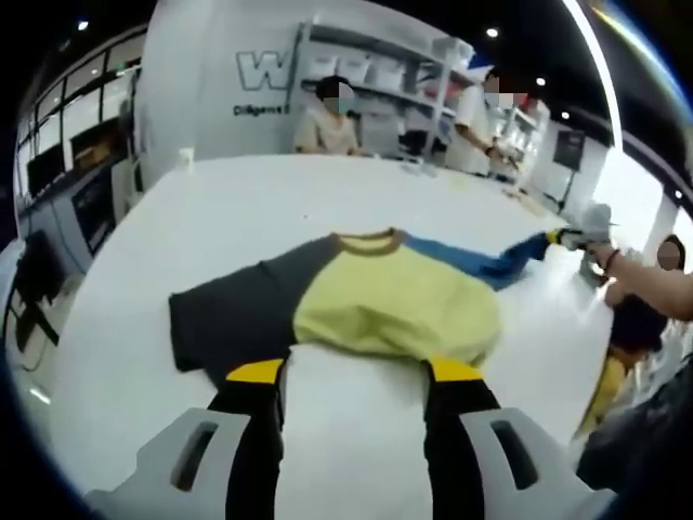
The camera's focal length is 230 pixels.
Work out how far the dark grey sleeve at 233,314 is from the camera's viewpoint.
9.6 inches
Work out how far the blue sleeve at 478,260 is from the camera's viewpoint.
16.8 inches
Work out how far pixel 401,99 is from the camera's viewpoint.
90.3 inches
